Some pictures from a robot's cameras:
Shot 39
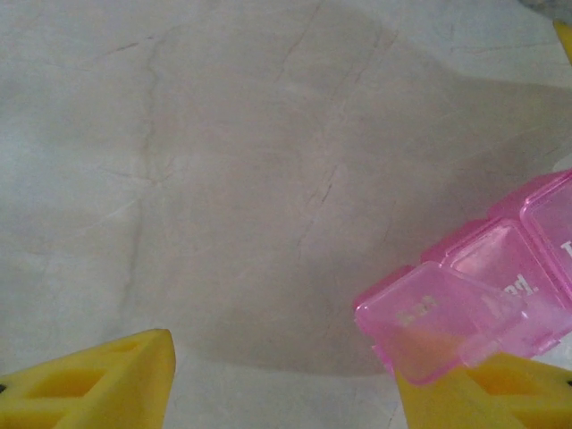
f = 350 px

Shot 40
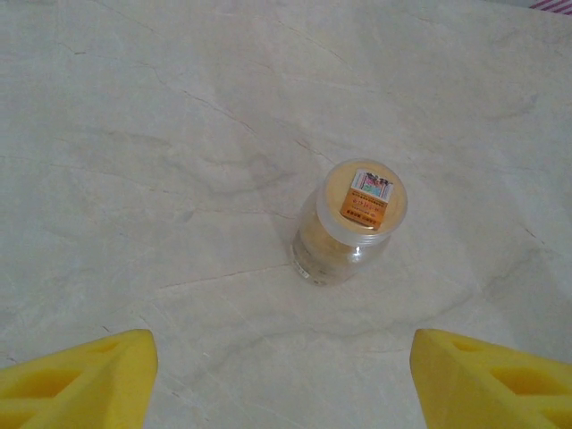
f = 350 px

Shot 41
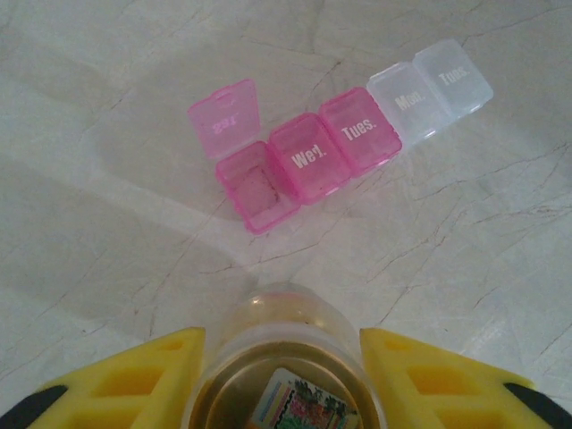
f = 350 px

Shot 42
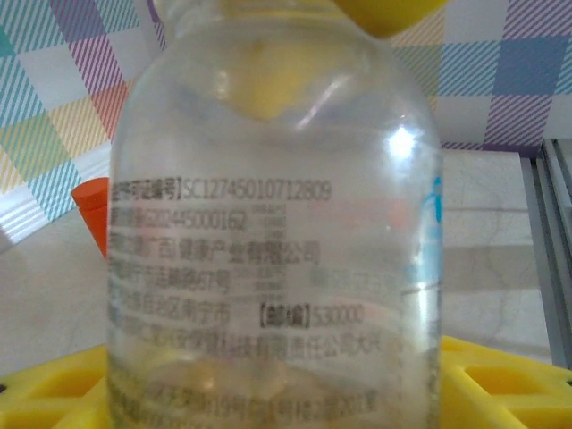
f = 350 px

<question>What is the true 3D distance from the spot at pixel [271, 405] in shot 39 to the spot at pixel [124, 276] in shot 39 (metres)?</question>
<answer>0.075 m</answer>
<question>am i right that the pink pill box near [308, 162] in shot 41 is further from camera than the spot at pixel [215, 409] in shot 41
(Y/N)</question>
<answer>Y</answer>
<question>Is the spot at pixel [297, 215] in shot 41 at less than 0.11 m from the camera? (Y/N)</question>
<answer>N</answer>
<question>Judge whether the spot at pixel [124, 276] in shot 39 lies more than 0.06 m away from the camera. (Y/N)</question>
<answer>Y</answer>
